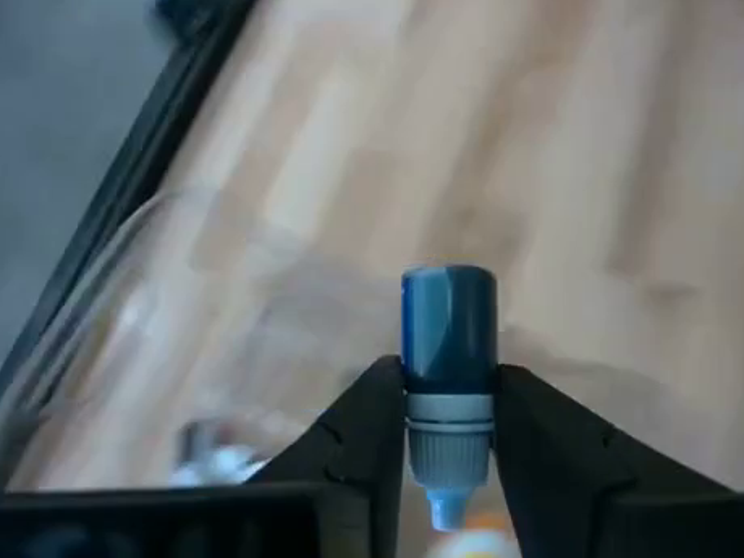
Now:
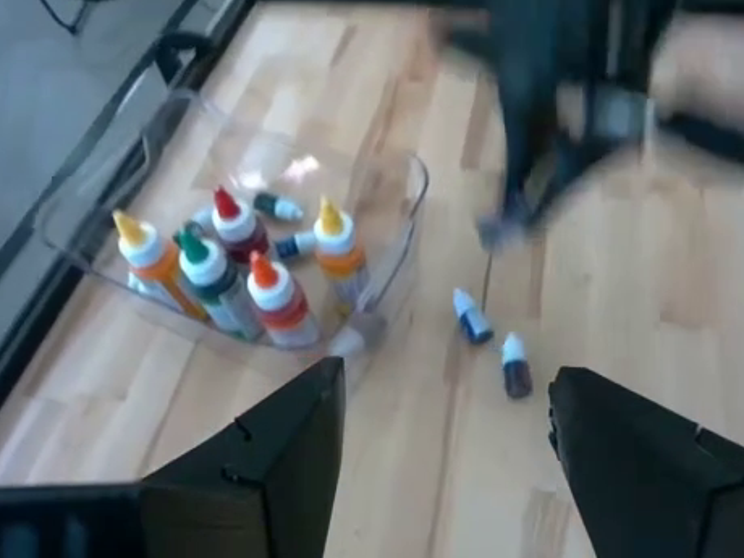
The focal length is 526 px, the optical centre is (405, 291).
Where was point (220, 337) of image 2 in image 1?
hidden
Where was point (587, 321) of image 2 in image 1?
out of view
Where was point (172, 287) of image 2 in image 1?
hidden
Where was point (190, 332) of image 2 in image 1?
hidden
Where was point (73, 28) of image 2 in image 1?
out of view
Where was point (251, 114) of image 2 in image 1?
[279, 135]
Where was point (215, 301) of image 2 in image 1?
out of view
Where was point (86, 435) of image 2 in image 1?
out of view
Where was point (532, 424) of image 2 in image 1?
out of view
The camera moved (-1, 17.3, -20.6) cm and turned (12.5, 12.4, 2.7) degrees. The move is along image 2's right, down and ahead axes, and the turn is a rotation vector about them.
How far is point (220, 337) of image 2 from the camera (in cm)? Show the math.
Same point in image 1: hidden, so can't triangulate
Estimated depth: about 43.2 cm
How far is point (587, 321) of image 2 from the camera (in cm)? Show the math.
Same point in image 1: out of view, so can't triangulate
Estimated depth: about 41.3 cm
